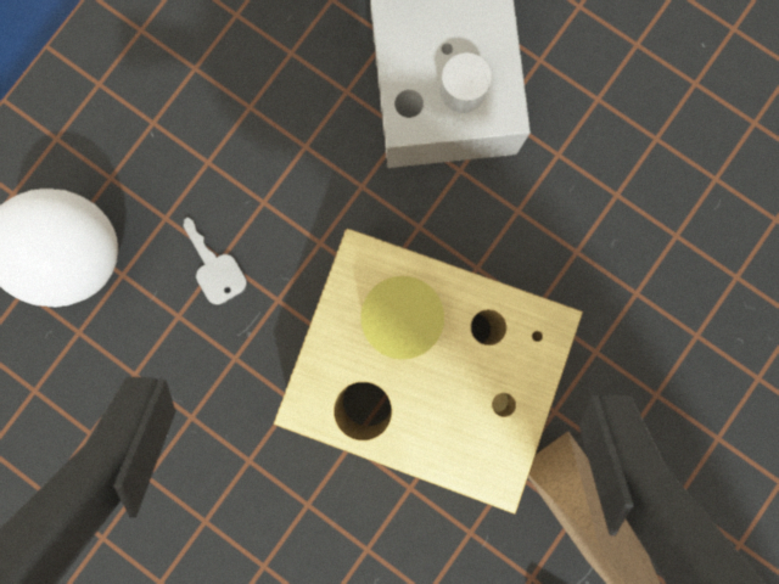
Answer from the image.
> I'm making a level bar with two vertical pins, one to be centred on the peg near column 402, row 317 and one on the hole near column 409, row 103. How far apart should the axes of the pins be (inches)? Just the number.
4.1
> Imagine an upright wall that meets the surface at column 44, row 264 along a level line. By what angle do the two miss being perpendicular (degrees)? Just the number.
34
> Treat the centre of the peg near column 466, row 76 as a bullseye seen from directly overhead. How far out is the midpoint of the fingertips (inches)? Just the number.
5.5
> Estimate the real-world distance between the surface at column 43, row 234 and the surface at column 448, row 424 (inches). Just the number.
7.8
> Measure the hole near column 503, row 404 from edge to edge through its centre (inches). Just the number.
0.4
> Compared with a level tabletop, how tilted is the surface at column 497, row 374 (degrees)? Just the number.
0
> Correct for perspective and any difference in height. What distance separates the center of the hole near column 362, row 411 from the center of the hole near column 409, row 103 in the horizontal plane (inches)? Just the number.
5.8
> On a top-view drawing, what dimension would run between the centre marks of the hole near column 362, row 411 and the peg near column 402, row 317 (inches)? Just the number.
1.7
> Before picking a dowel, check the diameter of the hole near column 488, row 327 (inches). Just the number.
0.6
